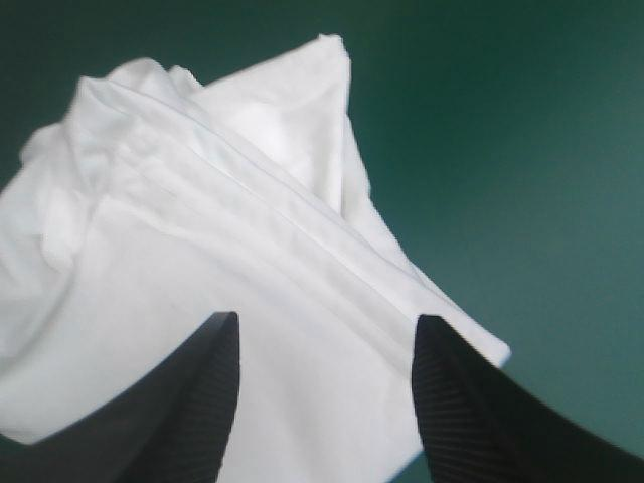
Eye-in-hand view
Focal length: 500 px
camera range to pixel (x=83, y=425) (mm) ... 73
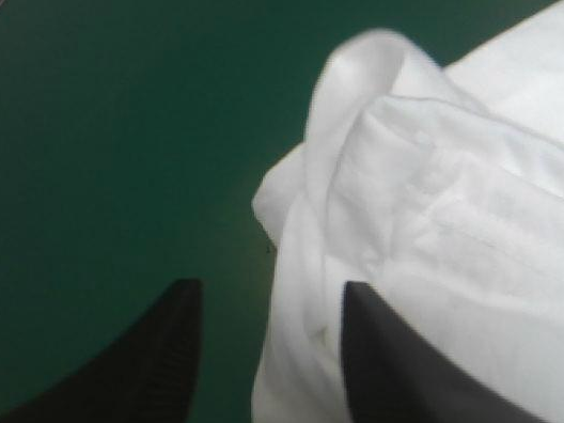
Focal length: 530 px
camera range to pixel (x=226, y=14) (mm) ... 298
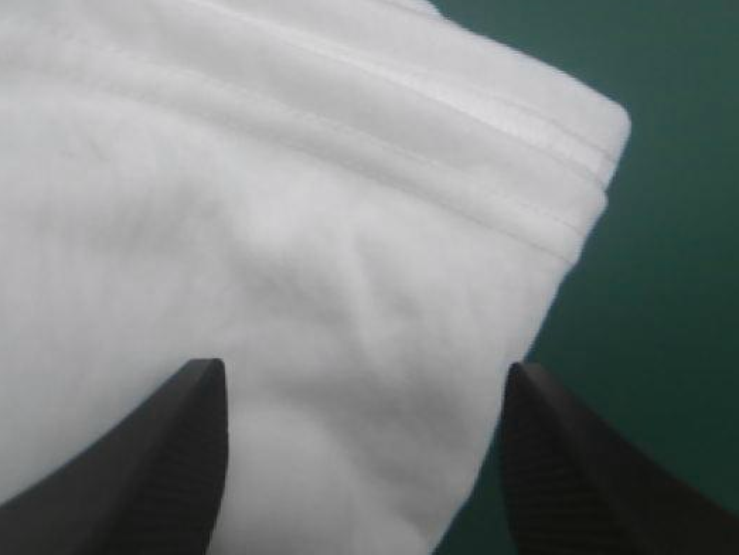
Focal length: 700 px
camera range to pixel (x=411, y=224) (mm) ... 148
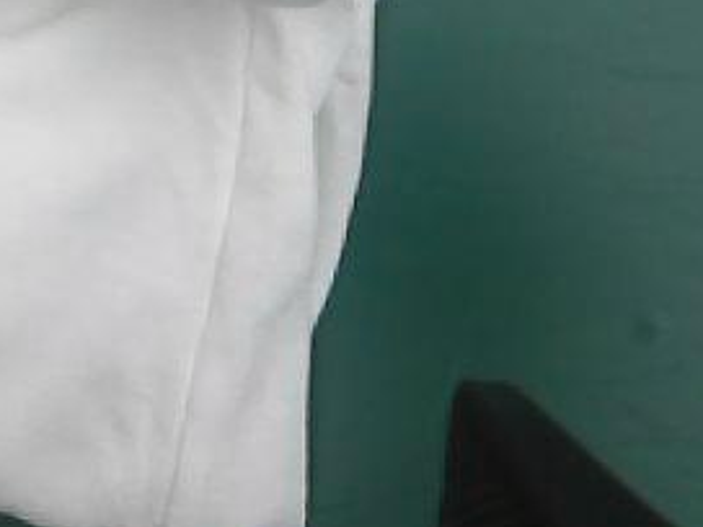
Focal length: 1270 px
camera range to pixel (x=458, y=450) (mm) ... 118
